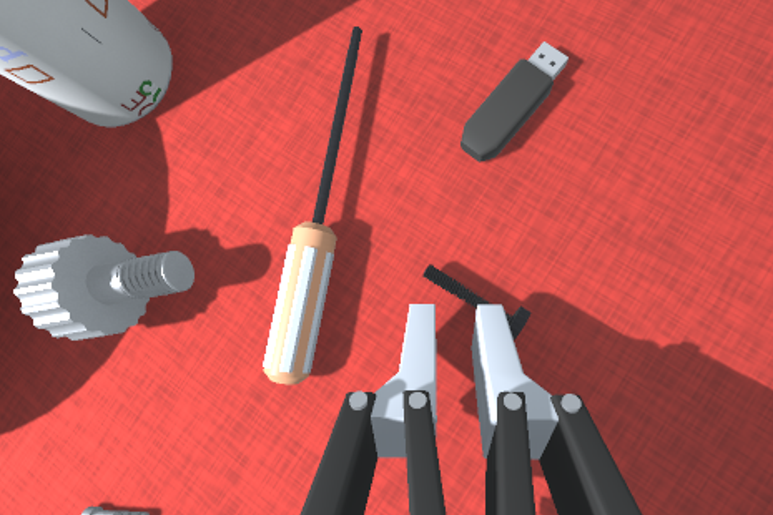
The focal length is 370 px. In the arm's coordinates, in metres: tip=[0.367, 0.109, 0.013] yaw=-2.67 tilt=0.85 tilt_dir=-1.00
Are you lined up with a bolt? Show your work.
Bolt: pixel (474, 299)
Where the gripper would land if lowered straight down: (455, 327)
Gap right in the picture ≈ 0.007 m
Gap up in the picture ≈ 0.010 m
Picture right, in the arm's axes = (cos(yaw), sin(yaw)) = (cos(-2.67), sin(-2.67)) = (-0.891, -0.454)
Picture up, in the arm's axes = (-sin(yaw), cos(yaw)) = (0.454, -0.891)
Move = gap right × picture right + gap up × picture up = 0.007 × (-0.891, -0.454) + 0.010 × (0.454, -0.891) = (-0.002, -0.012) m
Goal = tip + move = (0.367, 0.109) + (-0.002, -0.012) = (0.365, 0.097) m
Distance to move = √((-0.002)² + (-0.012)²) = 0.012 m
Lined up (within 0.02 m)? 0.012 < 0.02, so yes
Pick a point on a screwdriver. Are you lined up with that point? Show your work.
Screwdriver: pixel (308, 263)
Where the gripper would land if lowered straight down: (455, 327)
Gap right in the picture ≈ -0.053 m
Gap up in the picture ≈ 0.022 m
Picture right, in the arm's axes = (cos(yaw), sin(yaw)) = (cos(-2.67), sin(-2.67)) = (-0.891, -0.454)
Picture up, in the arm's axes = (-sin(yaw), cos(yaw)) = (0.454, -0.891)
Move = gap right × picture right + gap up × picture up = -0.053 × (-0.891, -0.454) + 0.022 × (0.454, -0.891) = (0.057, 0.004) m
Goal = tip + move = (0.367, 0.109) + (0.057, 0.004) = (0.424, 0.113) m
Distance to move = √(0.057² + 0.004²) = 0.057 m
Lined up (within 0.02 m)? 0.057 ≥ 0.02, so no
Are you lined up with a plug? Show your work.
Plug: pixel (512, 103)
Where the gripper would land if lowered straight down: (455, 327)
Gap right in the picture ≈ 0.022 m
Gap up in the picture ≈ 0.084 m
Picture right, in the arm's axes = (cos(yaw), sin(yaw)) = (cos(-2.67), sin(-2.67)) = (-0.891, -0.454)
Picture up, in the arm's axes = (-sin(yaw), cos(yaw)) = (0.454, -0.891)
Move = gap right × picture right + gap up × picture up = 0.022 × (-0.891, -0.454) + 0.084 × (0.454, -0.891) = (0.019, -0.085) m
Goal = tip + move = (0.367, 0.109) + (0.019, -0.085) = (0.386, 0.024) m
Distance to move = √(0.019² + (-0.085)²) = 0.087 m
Lined up (within 0.02 m)? 0.087 ≥ 0.02, so no
